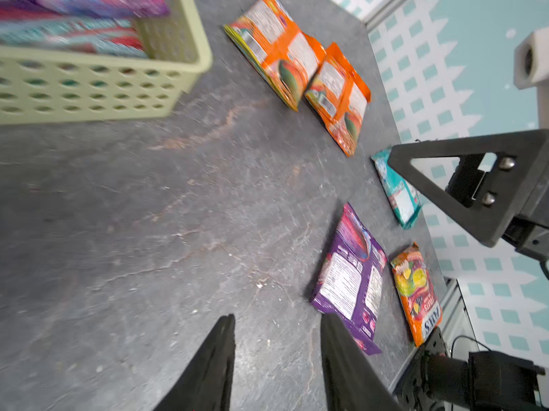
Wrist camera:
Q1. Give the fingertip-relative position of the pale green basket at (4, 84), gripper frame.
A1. Left: 0.145 metres, up: 0.084 metres and forward: 0.074 metres

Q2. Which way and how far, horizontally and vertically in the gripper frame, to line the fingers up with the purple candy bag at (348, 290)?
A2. Right: 0.099 metres and down: 0.153 metres

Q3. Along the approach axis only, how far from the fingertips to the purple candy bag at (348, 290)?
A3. 0.162 metres

